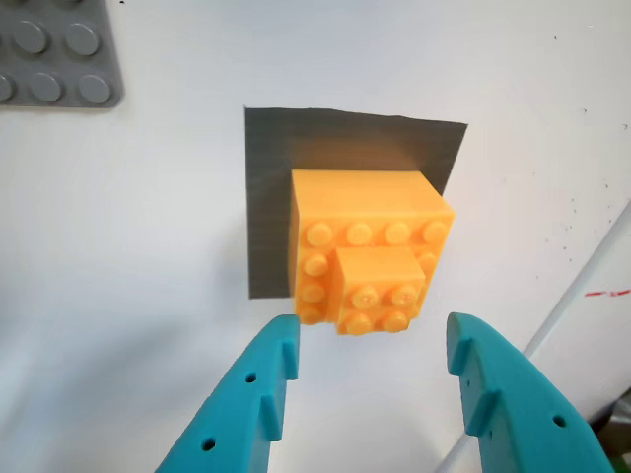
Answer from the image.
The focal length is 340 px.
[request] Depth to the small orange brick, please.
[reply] Around 2.5 inches.
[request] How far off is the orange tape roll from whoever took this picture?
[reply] I can't answer that: there isn't an orange tape roll in the photo.
